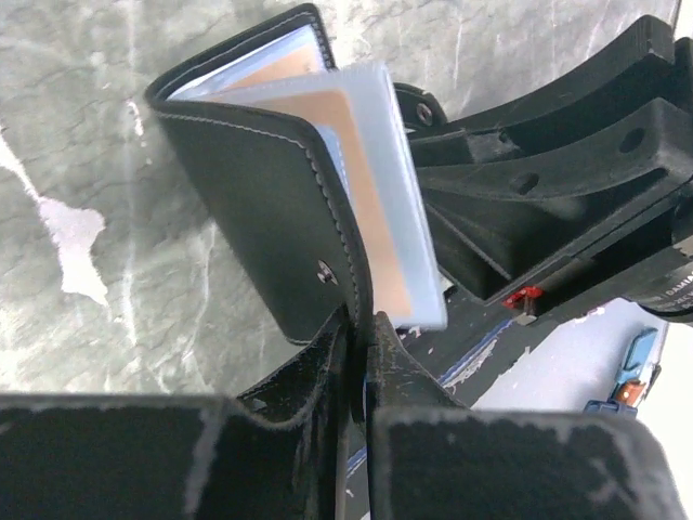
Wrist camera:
Q1. Estimate depth: pixel (204, 30). Tell me briefly.
A1. The z-distance from the camera to pixel (204, 30) is 15.9 cm.

Q2. How far back from the lens is pixel (426, 173)? Tell me briefly.
A2. The depth at pixel (426, 173) is 17.0 cm.

Q3. Range to pixel (511, 218)? Tell me briefly.
A3. In camera coordinates, pixel (511, 218) has a depth of 16.6 cm.

Q4. how far is it pixel (53, 347) to pixel (619, 108)
Use a full sentence.
A4. In the real scene, pixel (53, 347) and pixel (619, 108) are separated by 20.3 cm, point to point.

Q5. If you stretched a string from pixel (511, 218) straight to pixel (204, 30), how long would it be? Tell me briefly.
A5. The distance from pixel (511, 218) to pixel (204, 30) is 12.4 cm.

Q6. At what distance from the camera does pixel (619, 108) appear? Tell me briefly.
A6. Pixel (619, 108) is at a depth of 14.5 cm.

